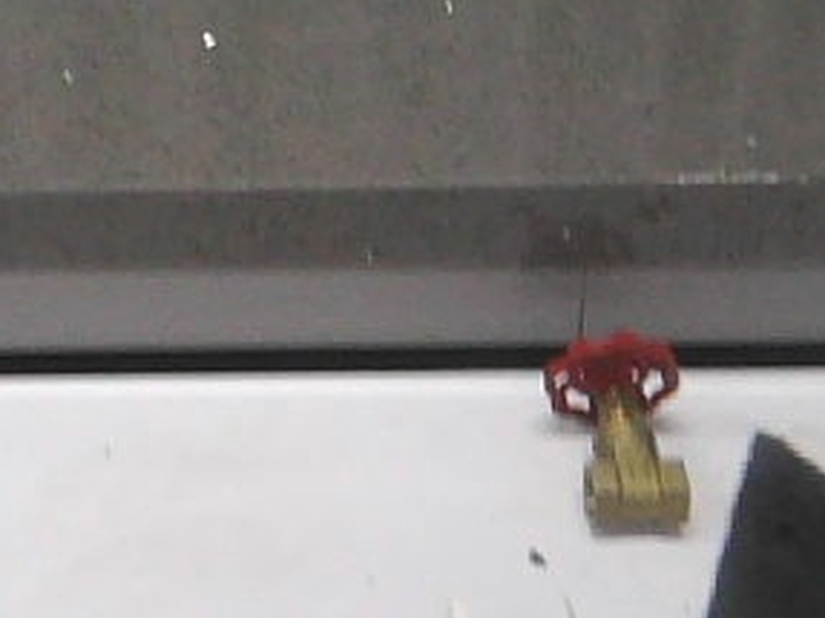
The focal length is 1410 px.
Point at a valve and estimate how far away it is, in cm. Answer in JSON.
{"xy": [607, 383], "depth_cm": 54.4}
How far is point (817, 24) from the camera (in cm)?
66.7
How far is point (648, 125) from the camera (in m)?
0.585
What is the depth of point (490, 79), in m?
0.632
